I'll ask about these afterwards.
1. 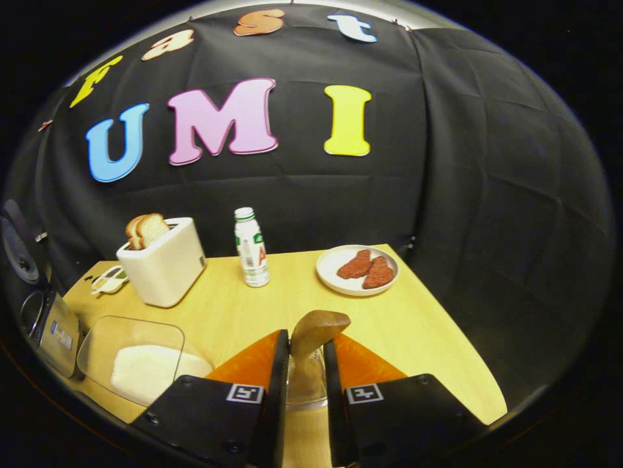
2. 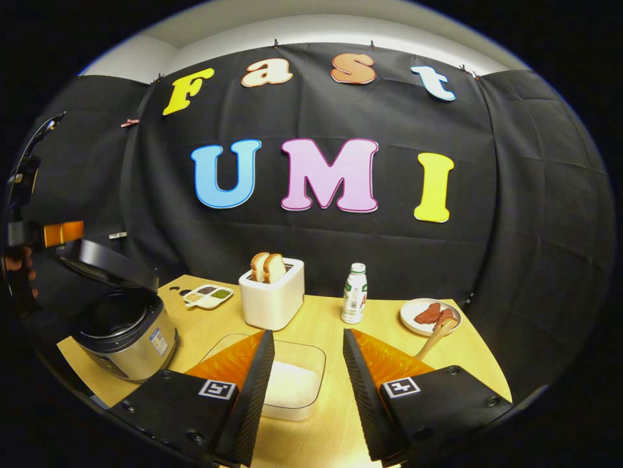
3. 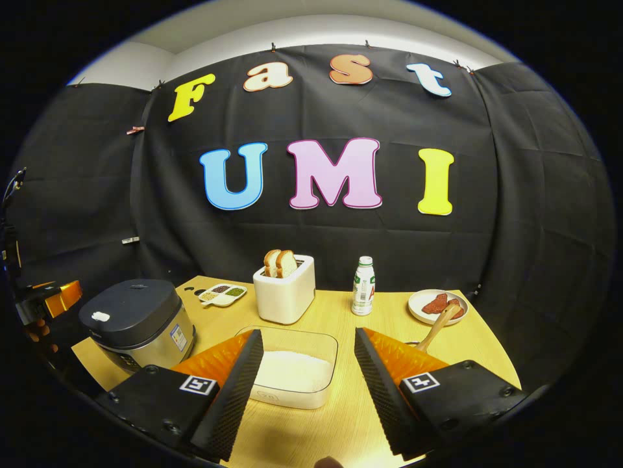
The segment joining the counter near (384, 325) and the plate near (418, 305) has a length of 15.4 cm.
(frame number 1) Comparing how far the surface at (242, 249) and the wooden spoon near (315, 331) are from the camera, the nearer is the wooden spoon near (315, 331).
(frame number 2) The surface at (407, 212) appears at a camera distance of 73.6 cm.
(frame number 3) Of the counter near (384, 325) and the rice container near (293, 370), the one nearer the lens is the rice container.
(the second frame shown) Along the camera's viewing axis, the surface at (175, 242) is 75.9 cm out.
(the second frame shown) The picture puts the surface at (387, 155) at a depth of 71.1 cm.
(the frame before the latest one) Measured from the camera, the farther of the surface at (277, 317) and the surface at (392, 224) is the surface at (392, 224).
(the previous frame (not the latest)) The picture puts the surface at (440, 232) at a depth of 73.2 cm.
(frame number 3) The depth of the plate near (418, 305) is 57.5 cm.
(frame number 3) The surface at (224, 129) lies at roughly 75.5 cm from the camera.
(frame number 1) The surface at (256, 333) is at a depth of 32.6 cm.
